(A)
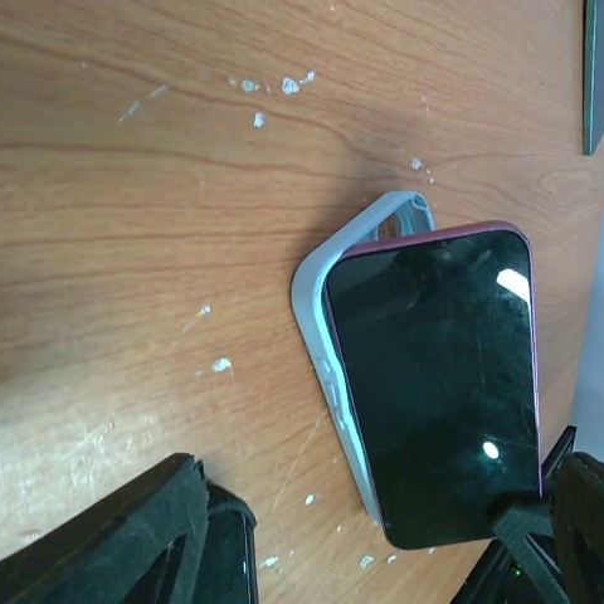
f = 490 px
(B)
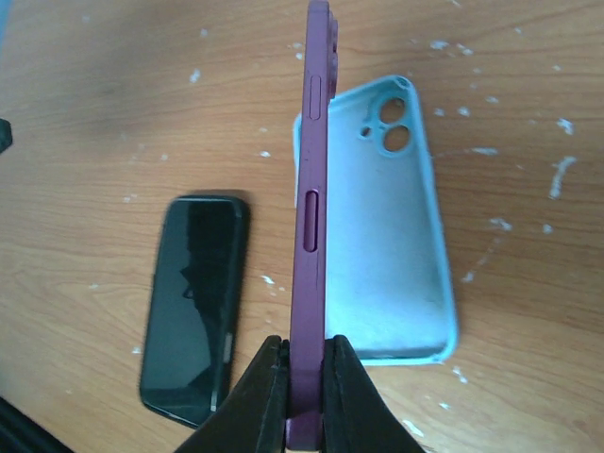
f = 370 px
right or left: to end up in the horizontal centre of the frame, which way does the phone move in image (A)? left
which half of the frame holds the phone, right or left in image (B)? left
